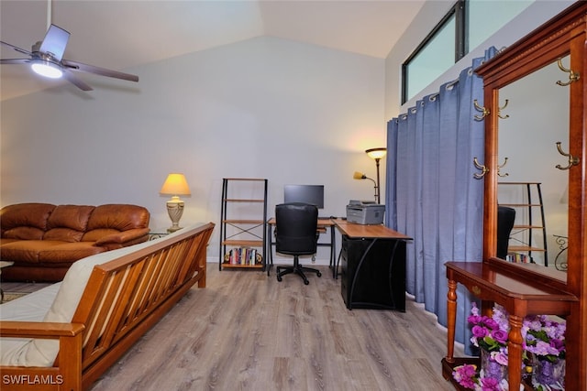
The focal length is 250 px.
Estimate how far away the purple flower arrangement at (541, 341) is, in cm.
117.0
